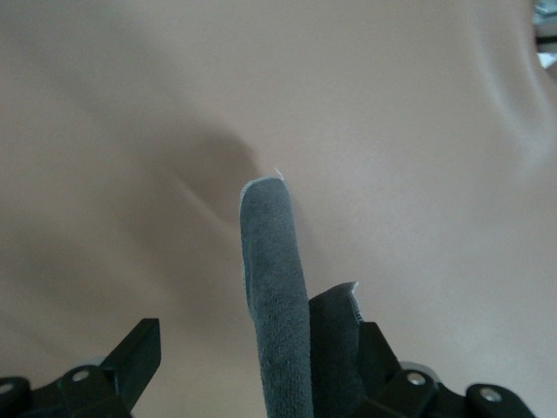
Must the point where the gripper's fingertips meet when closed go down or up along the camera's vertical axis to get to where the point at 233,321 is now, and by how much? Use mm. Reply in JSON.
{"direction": "down", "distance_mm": 103}

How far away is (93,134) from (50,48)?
94mm

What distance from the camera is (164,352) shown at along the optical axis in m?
0.517

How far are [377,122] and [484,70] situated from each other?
0.480ft

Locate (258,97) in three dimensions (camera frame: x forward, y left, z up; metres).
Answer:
(0.399, 0.027, 0.137)

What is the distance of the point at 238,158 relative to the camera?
423mm

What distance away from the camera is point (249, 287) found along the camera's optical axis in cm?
20.3

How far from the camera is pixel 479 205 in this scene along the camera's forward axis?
19.34 inches

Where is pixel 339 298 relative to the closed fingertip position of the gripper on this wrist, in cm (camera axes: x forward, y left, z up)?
(2.7, -4.4, 1.4)

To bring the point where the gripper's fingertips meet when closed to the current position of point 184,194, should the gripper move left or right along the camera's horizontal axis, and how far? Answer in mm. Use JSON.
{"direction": "left", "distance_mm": 113}

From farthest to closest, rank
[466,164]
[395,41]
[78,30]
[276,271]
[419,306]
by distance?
1. [419,306]
2. [466,164]
3. [395,41]
4. [78,30]
5. [276,271]

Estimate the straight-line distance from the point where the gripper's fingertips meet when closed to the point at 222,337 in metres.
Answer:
0.388

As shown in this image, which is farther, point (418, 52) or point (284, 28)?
point (418, 52)

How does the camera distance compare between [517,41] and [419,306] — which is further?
[419,306]

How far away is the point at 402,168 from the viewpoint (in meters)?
0.455

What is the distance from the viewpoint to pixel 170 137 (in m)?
0.404

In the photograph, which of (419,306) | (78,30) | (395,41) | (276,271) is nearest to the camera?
(276,271)

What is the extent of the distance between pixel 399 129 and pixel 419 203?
11.2 centimetres

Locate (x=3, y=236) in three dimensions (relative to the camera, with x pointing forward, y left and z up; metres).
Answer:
(0.423, 0.350, -0.030)

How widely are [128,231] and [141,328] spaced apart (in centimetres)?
33.5

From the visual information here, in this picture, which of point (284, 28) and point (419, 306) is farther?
point (419, 306)

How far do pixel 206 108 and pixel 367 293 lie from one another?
35.7 centimetres

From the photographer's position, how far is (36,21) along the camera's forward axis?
13.57 inches

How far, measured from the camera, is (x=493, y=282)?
54.9cm

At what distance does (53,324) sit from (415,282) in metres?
0.541

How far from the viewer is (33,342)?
48.4 cm

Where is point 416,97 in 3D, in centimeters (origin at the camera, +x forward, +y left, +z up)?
(42.2, -17.0, 14.5)
